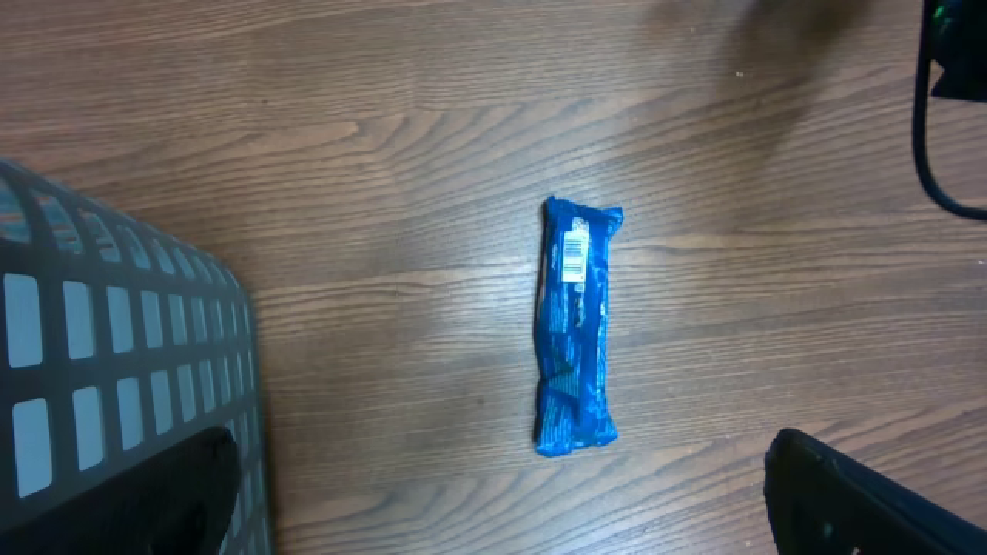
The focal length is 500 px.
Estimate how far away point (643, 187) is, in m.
0.402
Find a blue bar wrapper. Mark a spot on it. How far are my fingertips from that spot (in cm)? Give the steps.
Where the fingertips would meet: at (491, 456), depth: about 9.5 cm
Blue bar wrapper: at (574, 424), depth: about 36.7 cm
Ahead = object depth - fingertip depth = 36.7 - 9.5 = 27.2 cm
Right of the fingertips: about 5.8 cm
Down from the fingertips: about 7.3 cm
Distance = sqrt(ahead^2 + right^2 + down^2) = sqrt(27.2^2 + 5.8^2 + 7.3^2) = 28.8 cm
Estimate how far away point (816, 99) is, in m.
0.415
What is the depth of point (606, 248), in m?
0.374
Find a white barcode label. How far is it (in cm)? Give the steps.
Pixel: (574, 238)
Edge pixels: (573, 281), (577, 219)
Size in pixels = sqrt((577 - 573)^2 + (281 - 219)^2) = 62 px
Actual size: about 4.6 cm
Depth = focal length * actual size / size in pixels = 500 * 4.6 / 62 = 37.1 cm
